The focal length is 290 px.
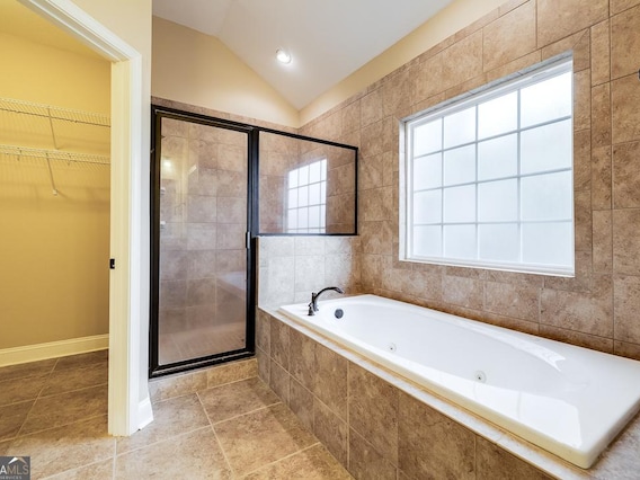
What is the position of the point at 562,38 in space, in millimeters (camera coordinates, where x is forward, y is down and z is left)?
(1481, -1021, -1233)

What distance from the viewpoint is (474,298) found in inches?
73.1

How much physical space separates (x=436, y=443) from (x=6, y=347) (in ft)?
10.7

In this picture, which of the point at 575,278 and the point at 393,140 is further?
the point at 393,140

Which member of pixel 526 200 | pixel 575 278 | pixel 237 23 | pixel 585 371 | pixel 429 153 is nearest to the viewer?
pixel 585 371

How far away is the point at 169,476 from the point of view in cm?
130

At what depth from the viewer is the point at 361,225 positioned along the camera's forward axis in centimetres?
274

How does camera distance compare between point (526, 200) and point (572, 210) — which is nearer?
point (572, 210)

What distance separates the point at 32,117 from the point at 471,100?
3.46m

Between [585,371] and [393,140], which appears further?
[393,140]

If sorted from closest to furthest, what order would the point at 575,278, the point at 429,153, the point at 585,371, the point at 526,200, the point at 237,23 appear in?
the point at 585,371 < the point at 575,278 < the point at 526,200 < the point at 429,153 < the point at 237,23

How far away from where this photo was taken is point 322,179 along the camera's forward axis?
115 inches

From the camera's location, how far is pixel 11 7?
2106 mm

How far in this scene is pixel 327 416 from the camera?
143 cm

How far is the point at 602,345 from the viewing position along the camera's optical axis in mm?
1368

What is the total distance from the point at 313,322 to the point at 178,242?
47.2 inches

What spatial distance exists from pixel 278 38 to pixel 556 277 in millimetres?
2963

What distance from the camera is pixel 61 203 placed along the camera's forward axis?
2.57m

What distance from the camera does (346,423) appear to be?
4.30 ft

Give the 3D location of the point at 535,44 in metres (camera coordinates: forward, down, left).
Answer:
(1.58, -1.06, -1.17)

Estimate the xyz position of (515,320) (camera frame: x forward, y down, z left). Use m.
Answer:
(1.66, 0.46, -1.11)

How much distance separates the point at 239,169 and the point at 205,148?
292 mm

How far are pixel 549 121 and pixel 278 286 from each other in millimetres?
2044
